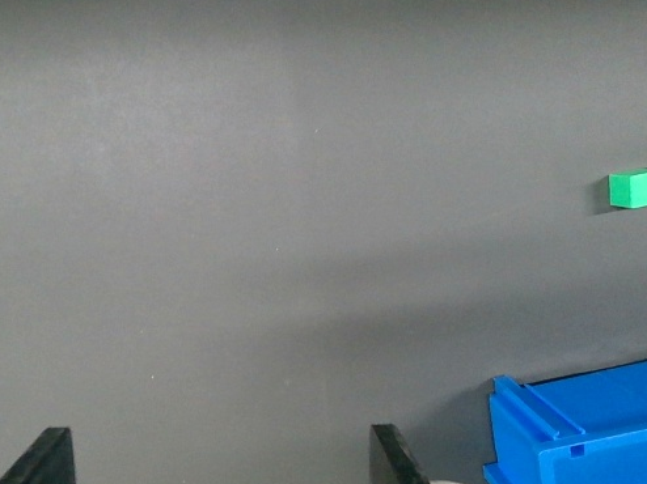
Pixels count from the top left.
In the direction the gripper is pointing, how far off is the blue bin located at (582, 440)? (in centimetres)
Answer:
29.1 centimetres
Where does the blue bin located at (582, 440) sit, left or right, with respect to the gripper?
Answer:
Right
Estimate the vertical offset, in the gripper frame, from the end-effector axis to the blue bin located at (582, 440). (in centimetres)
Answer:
12.2 centimetres down
